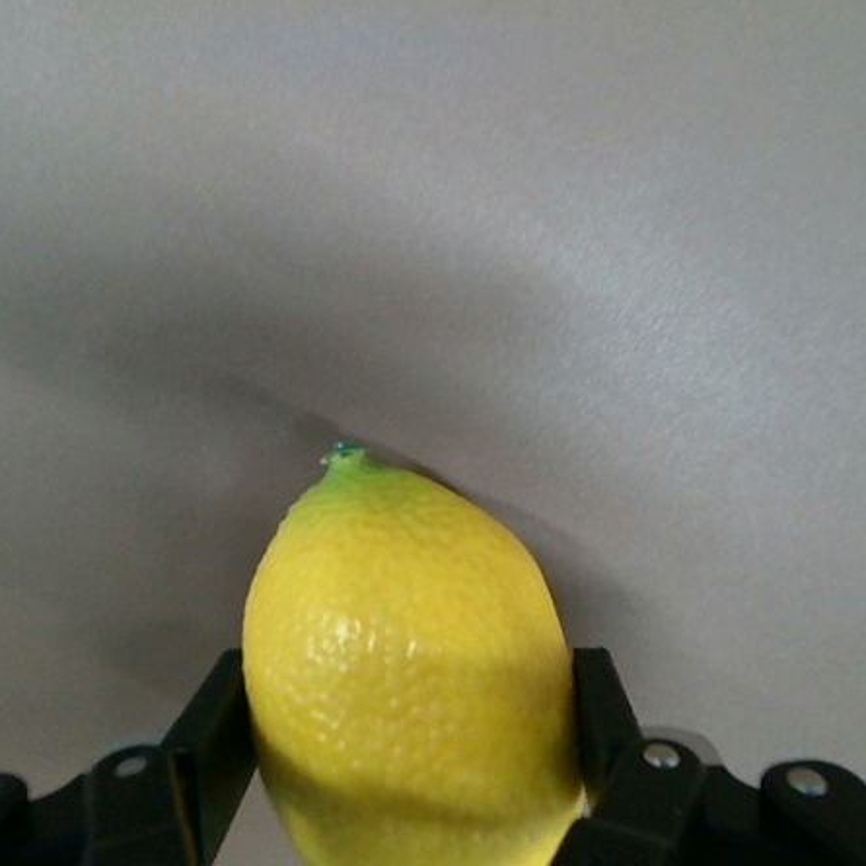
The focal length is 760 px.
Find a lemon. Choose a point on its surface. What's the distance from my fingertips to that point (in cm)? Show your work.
Where the fingertips would meet: pixel (418, 676), depth ≈ 16.4 cm
Lemon: pixel (409, 656), depth ≈ 12.3 cm
Ahead = object depth - fingertip depth = 12.3 - 16.4 = -4.1 cm
Right of the fingertips ≈ 0.1 cm
Down from the fingertips ≈ -1.8 cm
Straight-line distance = sqrt(ahead^2 + right^2 + down^2) = sqrt((-4.1)^2 + 0.1^2 + (-1.8)^2) = 4.5 cm
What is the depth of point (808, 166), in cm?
16.4
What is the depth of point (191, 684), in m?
0.172
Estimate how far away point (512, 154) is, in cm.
16.3
